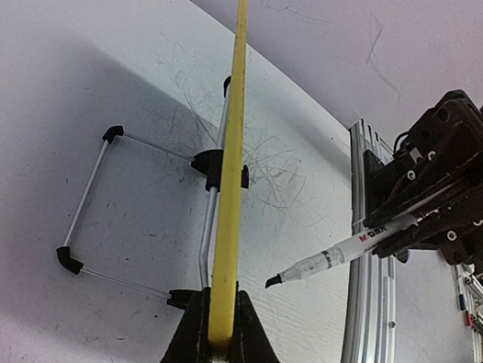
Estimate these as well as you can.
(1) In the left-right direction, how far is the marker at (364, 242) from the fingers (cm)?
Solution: 6.2 centimeters to the right.
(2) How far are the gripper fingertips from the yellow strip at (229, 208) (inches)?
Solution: 1.5 inches.
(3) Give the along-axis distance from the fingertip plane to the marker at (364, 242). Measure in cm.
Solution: 3.1 centimeters.
